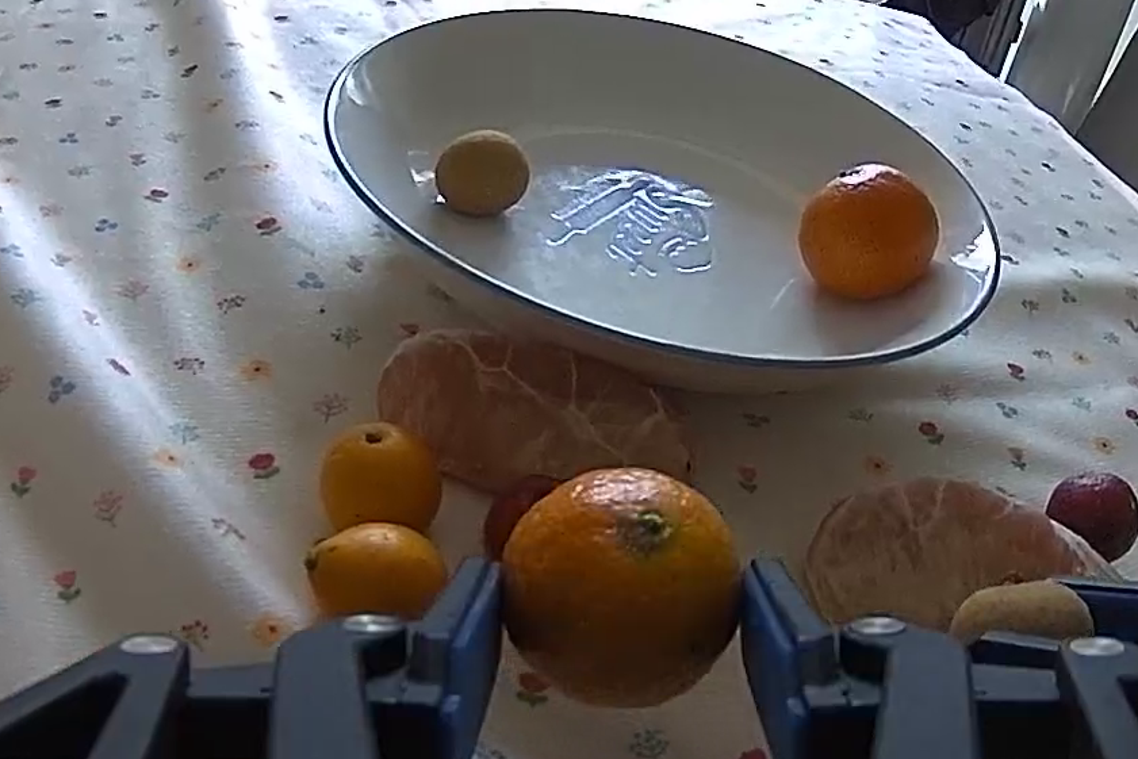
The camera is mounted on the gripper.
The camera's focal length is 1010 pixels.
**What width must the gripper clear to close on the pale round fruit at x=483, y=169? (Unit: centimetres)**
Approximately 2.9 cm.

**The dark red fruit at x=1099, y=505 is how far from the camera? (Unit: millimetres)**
Estimated at 242 mm.

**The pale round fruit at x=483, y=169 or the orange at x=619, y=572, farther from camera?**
Farther: the pale round fruit

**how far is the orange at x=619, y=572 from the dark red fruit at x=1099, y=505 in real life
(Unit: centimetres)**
Estimated: 16.3 cm.

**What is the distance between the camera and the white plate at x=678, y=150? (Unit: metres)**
Depth: 0.365 m.

